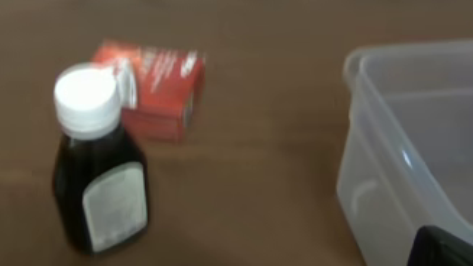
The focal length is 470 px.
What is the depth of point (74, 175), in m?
0.229
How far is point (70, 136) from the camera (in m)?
0.221
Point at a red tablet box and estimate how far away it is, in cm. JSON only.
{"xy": [159, 73], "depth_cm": 34.9}
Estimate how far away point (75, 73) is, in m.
0.224
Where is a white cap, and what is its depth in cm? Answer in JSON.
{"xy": [88, 106], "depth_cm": 20.9}
